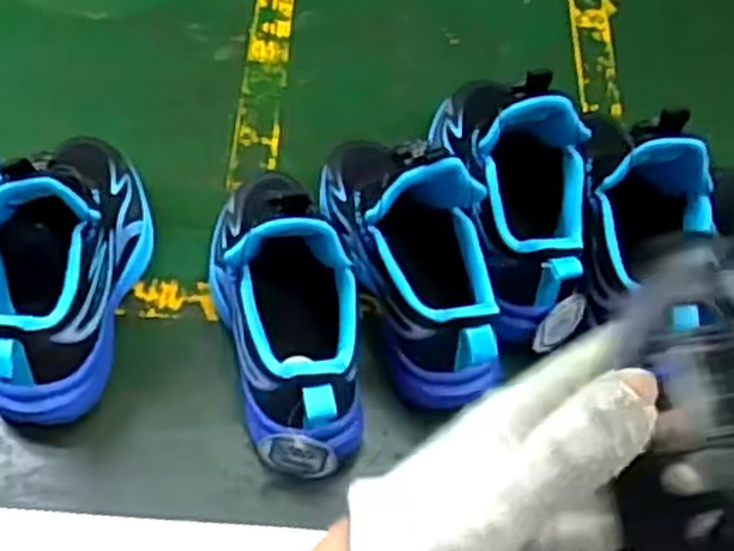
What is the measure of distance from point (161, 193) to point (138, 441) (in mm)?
223

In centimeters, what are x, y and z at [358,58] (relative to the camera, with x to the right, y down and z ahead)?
(-0.9, -20.2, 83.3)

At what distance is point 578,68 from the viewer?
33.99 inches

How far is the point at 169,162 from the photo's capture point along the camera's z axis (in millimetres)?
745

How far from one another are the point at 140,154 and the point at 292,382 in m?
0.338

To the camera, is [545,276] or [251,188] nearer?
[545,276]

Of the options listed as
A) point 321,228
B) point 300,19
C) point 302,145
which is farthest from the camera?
point 300,19

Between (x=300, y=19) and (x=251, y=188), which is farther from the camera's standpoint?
(x=300, y=19)

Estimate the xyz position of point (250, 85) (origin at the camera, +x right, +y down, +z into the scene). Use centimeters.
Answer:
(-10.7, -17.2, 80.3)

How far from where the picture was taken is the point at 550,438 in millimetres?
252

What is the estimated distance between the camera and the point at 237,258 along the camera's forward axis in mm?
515

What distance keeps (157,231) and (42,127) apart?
0.169 meters

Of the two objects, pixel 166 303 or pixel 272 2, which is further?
pixel 272 2

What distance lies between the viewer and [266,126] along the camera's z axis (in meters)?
0.774

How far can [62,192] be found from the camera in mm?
530

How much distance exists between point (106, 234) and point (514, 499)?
438mm

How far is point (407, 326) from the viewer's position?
1.872 ft

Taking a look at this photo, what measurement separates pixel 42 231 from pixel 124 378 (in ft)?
0.403

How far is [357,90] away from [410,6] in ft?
0.452

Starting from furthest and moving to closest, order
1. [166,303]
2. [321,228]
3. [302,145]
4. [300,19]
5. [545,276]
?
[300,19] → [302,145] → [166,303] → [545,276] → [321,228]

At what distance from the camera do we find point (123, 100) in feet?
2.589

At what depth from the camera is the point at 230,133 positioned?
2.508 ft

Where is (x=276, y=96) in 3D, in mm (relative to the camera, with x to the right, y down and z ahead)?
(-82, -160, 796)
